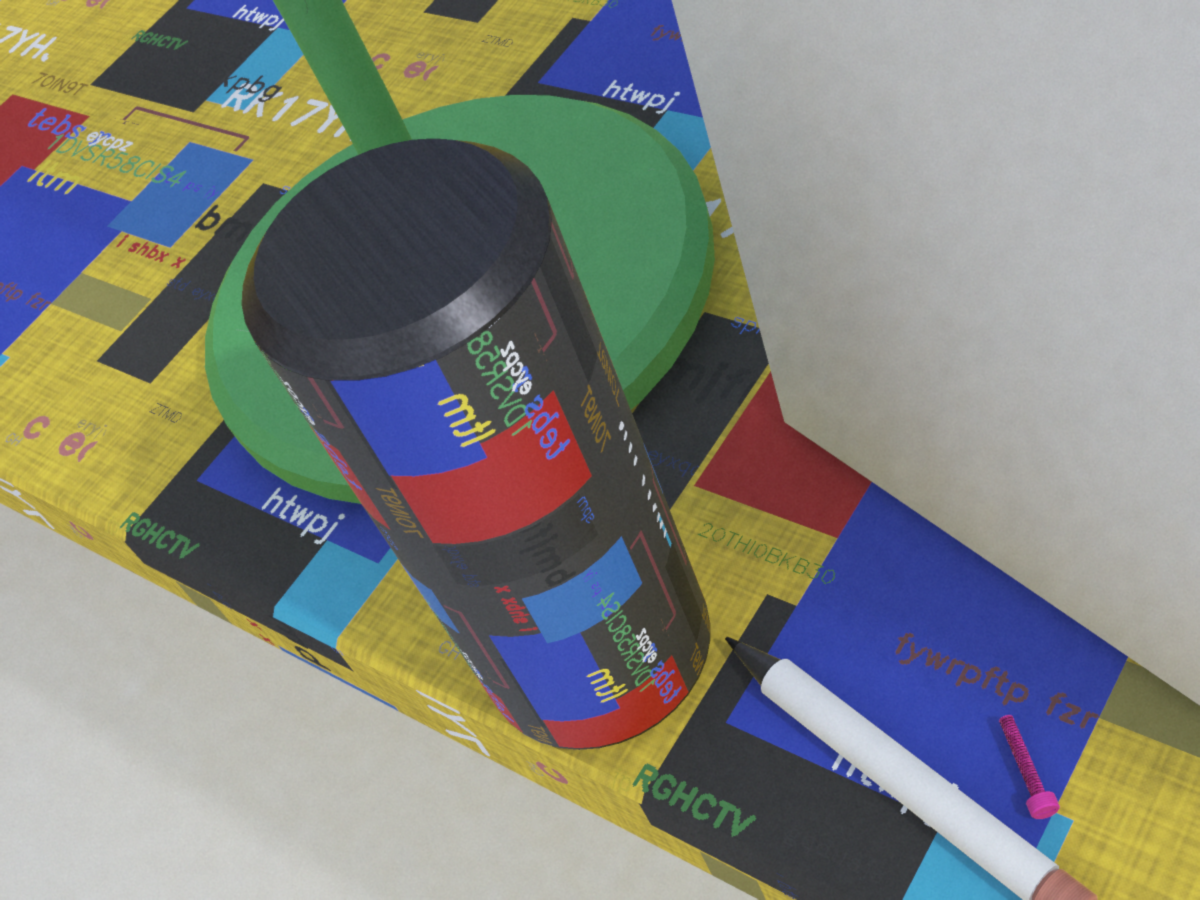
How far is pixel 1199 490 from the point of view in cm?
24.0

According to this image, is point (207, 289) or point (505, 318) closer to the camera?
point (505, 318)

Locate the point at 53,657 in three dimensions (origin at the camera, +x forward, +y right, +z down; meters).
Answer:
(1.397, -0.518, 0.197)

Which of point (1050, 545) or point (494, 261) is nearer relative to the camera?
point (494, 261)

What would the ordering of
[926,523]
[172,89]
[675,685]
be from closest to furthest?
[675,685]
[926,523]
[172,89]

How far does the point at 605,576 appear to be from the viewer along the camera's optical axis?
27.6 centimetres

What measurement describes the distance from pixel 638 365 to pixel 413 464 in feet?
0.449

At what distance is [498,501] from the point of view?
0.249 meters

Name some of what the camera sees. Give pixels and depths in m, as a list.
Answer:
- pen (911,781): 0.289 m

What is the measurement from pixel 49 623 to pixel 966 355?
4.316ft

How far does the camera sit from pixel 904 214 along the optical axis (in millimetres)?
254

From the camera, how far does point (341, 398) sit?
0.751ft

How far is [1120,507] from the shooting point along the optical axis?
0.862 feet

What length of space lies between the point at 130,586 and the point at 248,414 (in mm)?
1108

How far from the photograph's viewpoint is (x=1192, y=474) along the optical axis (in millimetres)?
238

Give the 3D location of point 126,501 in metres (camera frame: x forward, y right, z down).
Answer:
(0.408, -0.131, 0.014)

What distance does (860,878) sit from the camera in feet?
0.949

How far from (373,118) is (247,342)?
3.21 inches
